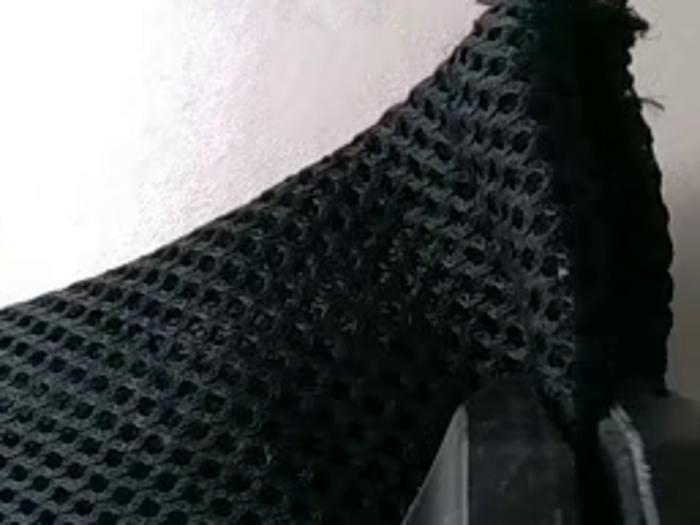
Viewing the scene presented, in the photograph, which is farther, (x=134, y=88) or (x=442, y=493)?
(x=134, y=88)

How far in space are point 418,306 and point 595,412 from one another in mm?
25

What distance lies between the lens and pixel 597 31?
0.308ft

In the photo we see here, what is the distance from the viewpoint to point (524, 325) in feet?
0.297

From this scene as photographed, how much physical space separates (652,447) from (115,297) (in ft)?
0.252

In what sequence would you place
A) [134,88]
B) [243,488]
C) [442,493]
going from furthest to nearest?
[134,88] > [243,488] > [442,493]

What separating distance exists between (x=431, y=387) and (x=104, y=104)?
0.109 meters

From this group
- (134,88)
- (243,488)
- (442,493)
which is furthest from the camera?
(134,88)

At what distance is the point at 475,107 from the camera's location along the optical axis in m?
0.097

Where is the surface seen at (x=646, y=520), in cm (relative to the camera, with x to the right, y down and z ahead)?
(1.9, 1.6, 6.6)

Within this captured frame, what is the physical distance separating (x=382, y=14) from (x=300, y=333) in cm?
6.9

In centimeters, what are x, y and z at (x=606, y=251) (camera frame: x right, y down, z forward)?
(2.1, -0.1, 8.7)

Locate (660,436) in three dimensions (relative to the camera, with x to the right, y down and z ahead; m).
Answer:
(0.022, 0.012, 0.073)

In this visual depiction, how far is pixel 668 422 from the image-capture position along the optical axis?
74 millimetres

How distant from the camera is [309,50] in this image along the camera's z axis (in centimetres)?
16.9

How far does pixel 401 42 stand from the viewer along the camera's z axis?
0.160 meters

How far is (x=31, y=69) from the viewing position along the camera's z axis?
0.663ft

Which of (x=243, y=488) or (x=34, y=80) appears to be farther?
(x=34, y=80)

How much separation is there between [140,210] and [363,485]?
0.091 meters

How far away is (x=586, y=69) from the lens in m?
0.093

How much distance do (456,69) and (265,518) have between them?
4.9 cm

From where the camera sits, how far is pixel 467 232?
9.8 centimetres
